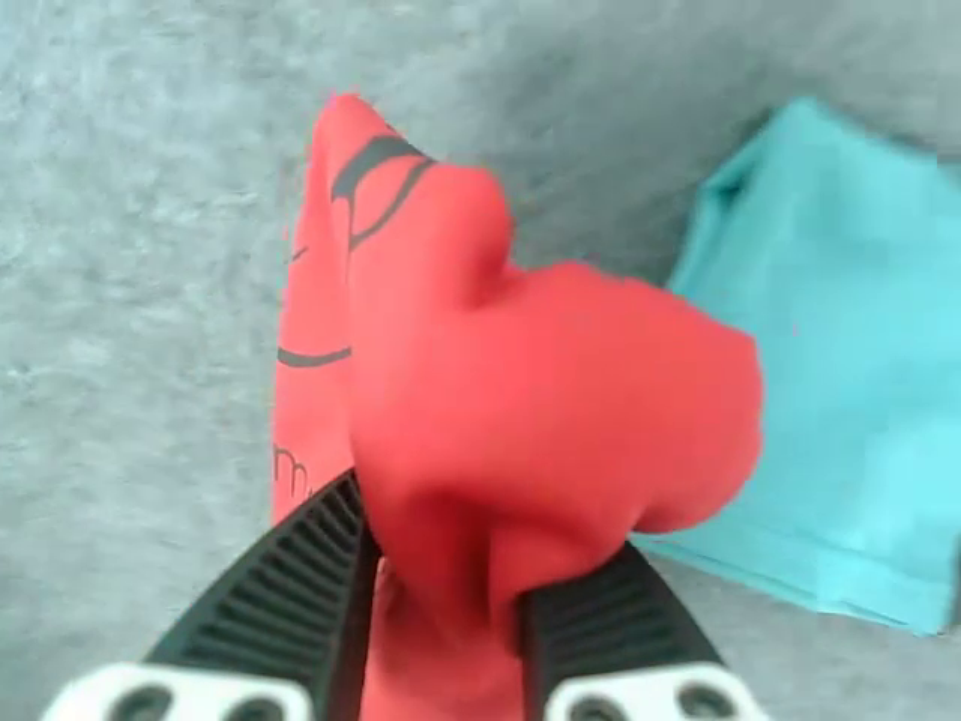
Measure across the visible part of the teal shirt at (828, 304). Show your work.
Real size: about 16.6 cm
Edge pixels: (790, 601), (852, 125)
Apparent size = sqrt((852 - 790)^2 + (601 - 125)^2) = 480 px
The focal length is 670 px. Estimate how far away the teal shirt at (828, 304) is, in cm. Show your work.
Distance from the camera = focal length * real size / apparent size = 670 * 16.6 / 480 = 23.2 cm
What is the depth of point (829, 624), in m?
0.294
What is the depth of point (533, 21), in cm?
26.3
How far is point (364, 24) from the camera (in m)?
0.261
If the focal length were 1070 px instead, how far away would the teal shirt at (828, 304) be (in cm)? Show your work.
Distance from the camera = focal length * real size / apparent size = 1070 * 16.6 / 480 = 37.0 cm
